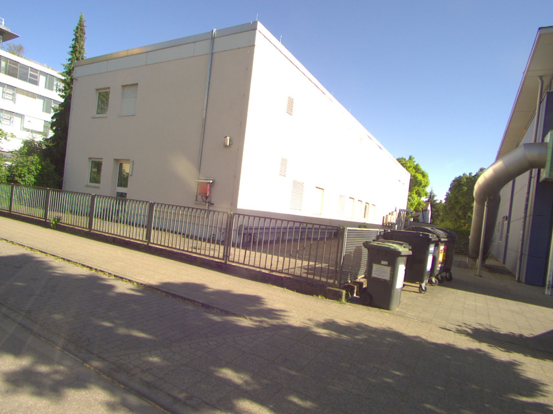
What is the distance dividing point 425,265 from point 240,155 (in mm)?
8055

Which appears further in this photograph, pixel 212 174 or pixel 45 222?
pixel 212 174

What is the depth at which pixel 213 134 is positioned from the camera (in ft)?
46.0

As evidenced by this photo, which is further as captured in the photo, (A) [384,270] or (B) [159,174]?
(B) [159,174]

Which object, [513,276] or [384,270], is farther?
[513,276]

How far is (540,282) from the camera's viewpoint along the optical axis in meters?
11.0

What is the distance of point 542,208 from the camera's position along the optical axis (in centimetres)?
1111

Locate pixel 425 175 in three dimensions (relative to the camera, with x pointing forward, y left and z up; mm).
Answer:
(59664, -25472, 5238)

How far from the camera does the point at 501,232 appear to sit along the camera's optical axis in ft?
72.8

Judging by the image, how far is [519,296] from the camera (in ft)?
29.2

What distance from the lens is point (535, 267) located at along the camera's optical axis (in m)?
11.1

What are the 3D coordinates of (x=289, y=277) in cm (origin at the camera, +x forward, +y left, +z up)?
(724, -26, -146)

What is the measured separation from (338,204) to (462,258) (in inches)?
310

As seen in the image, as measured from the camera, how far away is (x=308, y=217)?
1904cm

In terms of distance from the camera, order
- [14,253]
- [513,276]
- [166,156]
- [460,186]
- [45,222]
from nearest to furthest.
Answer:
[14,253] → [45,222] → [513,276] → [166,156] → [460,186]

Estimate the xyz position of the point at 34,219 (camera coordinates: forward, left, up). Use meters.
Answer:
(11.32, 8.25, -0.41)

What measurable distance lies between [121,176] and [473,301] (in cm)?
1668

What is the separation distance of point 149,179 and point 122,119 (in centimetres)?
369

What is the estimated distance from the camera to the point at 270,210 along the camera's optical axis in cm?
1533

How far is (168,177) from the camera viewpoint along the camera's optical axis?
49.8 ft

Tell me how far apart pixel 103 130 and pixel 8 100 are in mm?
39153

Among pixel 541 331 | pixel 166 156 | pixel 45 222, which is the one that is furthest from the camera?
pixel 166 156

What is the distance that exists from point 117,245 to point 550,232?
13.0 meters
